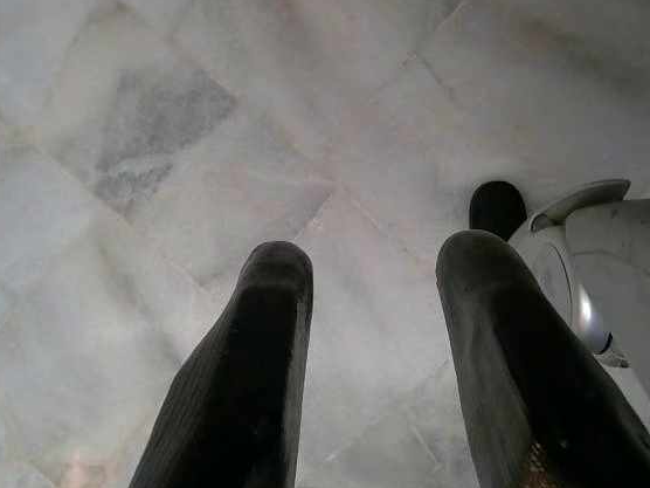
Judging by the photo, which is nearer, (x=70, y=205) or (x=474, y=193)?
(x=474, y=193)

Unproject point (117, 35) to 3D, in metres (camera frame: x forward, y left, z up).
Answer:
(0.687, 0.296, 0.298)

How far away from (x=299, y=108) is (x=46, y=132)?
15.66 inches

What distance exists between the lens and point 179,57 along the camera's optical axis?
668 mm

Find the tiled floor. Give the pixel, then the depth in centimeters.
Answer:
(143, 131), 69.6 centimeters

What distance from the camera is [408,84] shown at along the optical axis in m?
0.61

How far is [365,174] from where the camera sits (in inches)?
24.75

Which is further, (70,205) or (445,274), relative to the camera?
(70,205)

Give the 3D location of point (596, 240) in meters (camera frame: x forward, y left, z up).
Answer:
(0.218, -0.128, 0.002)

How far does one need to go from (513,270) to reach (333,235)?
571 millimetres

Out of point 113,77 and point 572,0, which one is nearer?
point 572,0

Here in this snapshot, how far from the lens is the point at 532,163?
0.59 meters

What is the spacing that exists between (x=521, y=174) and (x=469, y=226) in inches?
3.63

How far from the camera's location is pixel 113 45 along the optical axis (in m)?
0.69

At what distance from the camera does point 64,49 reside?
70.8 cm

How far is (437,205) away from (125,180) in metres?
0.45

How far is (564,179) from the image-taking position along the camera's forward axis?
584 mm

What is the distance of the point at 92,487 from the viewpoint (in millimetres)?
808
